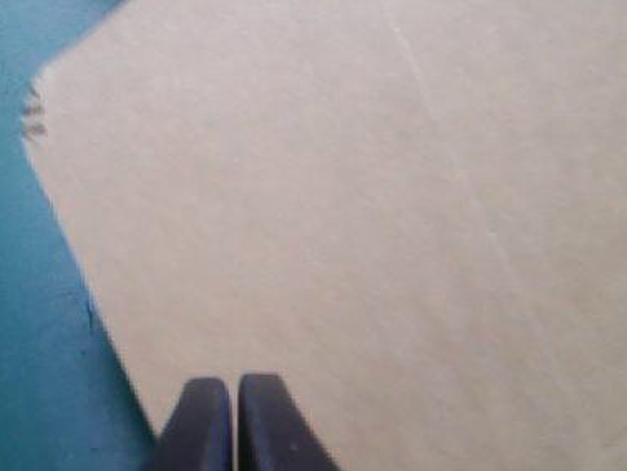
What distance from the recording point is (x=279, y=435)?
9.7 cm

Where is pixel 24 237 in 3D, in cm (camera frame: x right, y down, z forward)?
(-9.4, 0.1, 25.9)

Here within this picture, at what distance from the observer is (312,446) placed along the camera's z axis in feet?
0.313

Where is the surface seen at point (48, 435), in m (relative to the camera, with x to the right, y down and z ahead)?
(-0.077, 0.059, 0.235)

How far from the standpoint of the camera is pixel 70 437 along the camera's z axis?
0.236 m

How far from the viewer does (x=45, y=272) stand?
0.836 ft

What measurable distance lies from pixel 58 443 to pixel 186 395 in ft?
0.475

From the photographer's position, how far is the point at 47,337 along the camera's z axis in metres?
0.247

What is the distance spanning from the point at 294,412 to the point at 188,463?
1.9cm

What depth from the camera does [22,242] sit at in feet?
0.846

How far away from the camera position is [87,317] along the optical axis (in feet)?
0.824

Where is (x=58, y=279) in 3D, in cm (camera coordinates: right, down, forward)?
(-8.1, 1.4, 25.5)

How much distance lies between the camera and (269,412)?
10.3cm

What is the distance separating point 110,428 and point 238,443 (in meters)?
0.149

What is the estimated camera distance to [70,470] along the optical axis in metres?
0.232
